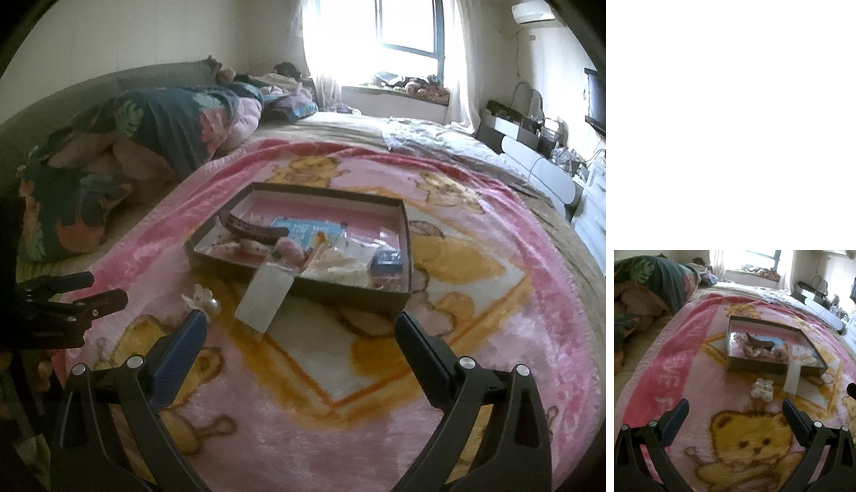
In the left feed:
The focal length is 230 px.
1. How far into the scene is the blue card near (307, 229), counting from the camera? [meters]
0.376 m
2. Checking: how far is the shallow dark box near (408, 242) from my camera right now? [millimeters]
302 mm
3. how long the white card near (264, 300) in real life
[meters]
0.076 m
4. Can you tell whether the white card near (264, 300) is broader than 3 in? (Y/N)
N
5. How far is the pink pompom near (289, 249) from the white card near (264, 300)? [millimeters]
81 mm
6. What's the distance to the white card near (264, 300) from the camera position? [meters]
0.240 m
